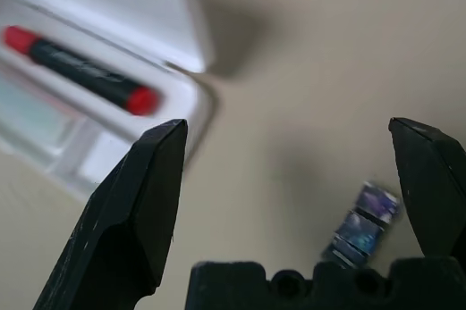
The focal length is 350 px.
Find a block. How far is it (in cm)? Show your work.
Pixel: (361, 227)
Edges: (345, 218), (380, 240)
Span in the image = sqrt((380 - 345)^2 + (240 - 218)^2) = 41 px
Actual span ≈ 1.8 cm
Depth = focal length * actual span / span in the image = 350 * 1.8 / 41 = 15.4 cm
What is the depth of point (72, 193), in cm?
20.9
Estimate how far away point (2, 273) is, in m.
0.205
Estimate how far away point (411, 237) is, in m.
0.161
